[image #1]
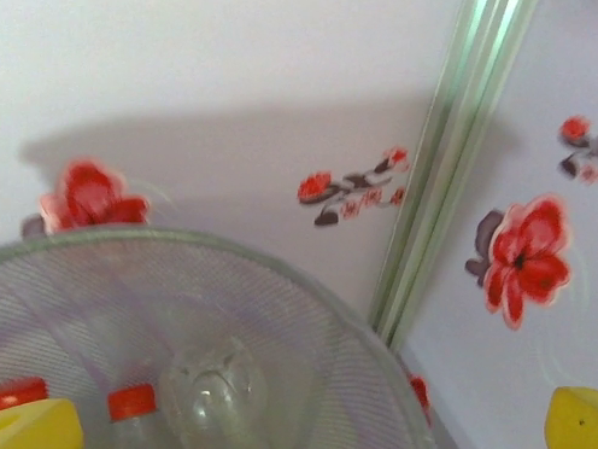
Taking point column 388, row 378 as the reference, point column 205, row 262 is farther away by six centimetres.
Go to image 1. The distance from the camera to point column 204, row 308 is twenty-eight centimetres.
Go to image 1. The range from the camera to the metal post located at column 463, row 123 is thirty-six centimetres.
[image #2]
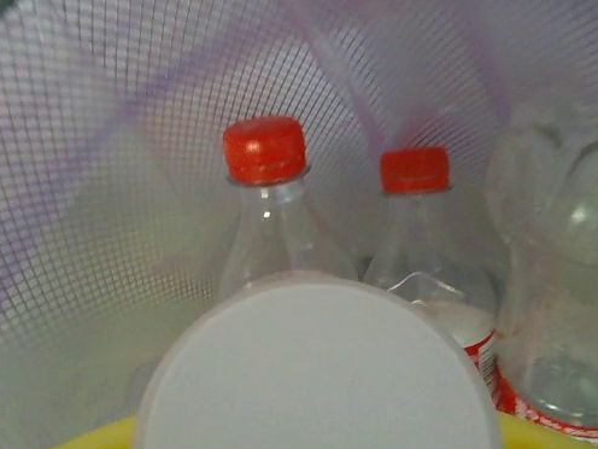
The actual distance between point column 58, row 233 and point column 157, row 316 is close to seven centimetres.
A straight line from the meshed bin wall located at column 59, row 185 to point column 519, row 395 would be nineteen centimetres long.
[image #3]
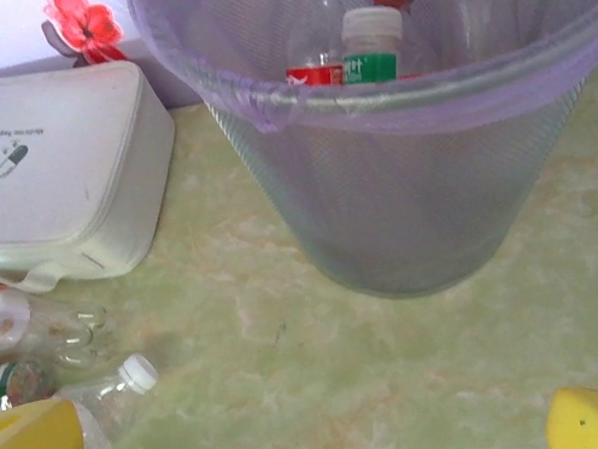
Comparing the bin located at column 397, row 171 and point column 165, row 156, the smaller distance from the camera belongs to the bin located at column 397, row 171.
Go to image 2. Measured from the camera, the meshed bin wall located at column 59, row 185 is fourteen centimetres away.
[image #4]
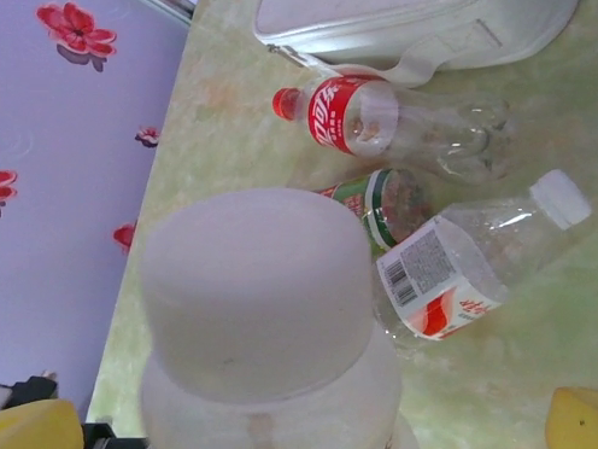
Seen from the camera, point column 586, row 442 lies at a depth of eight centimetres.
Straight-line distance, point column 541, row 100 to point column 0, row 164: seventy centimetres.
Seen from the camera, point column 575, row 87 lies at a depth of thirty centimetres.
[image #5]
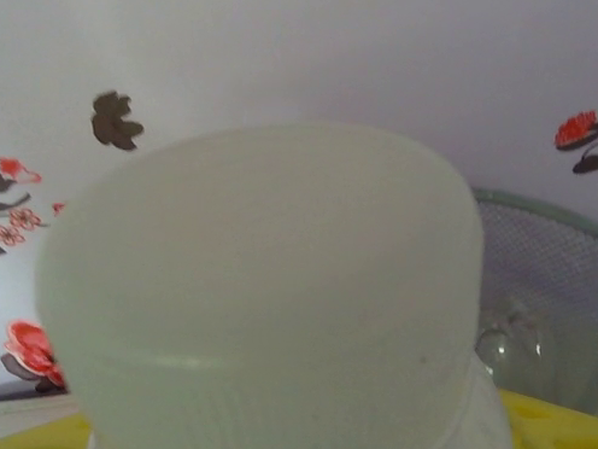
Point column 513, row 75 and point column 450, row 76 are four centimetres apart.
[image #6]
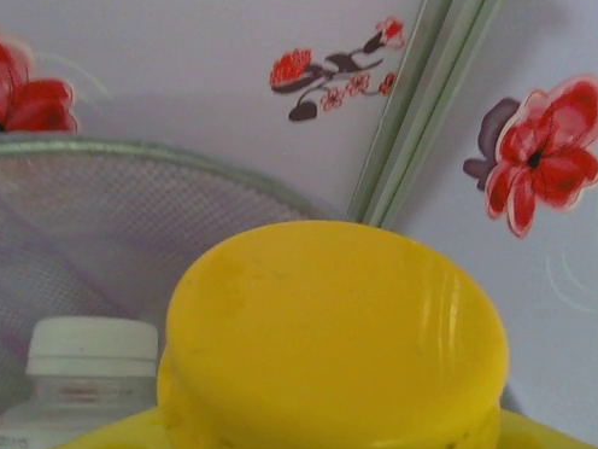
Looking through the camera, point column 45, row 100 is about twenty-five centimetres away.
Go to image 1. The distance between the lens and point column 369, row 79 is thirty-four centimetres.
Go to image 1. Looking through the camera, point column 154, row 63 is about twenty-eight centimetres away.
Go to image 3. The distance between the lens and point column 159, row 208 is fifty-one centimetres.
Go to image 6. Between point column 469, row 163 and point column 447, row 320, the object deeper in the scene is point column 469, row 163.
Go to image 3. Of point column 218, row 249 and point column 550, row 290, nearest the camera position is point column 550, row 290.
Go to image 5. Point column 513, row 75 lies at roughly thirty-one centimetres from the camera.
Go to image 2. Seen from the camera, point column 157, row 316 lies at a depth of twenty centimetres.
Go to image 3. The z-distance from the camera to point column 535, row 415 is thirty-five centimetres.
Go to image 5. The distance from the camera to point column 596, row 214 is forty centimetres.
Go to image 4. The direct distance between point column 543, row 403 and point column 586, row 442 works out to twenty-two centimetres.
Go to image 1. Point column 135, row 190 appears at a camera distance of thirty-three centimetres.
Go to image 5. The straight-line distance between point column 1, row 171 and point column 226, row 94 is seventeen centimetres.
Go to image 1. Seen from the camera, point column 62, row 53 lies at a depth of twenty-six centimetres.
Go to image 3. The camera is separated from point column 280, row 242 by forty-seven centimetres.
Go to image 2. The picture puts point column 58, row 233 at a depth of fourteen centimetres.
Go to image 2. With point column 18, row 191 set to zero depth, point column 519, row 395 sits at six centimetres.
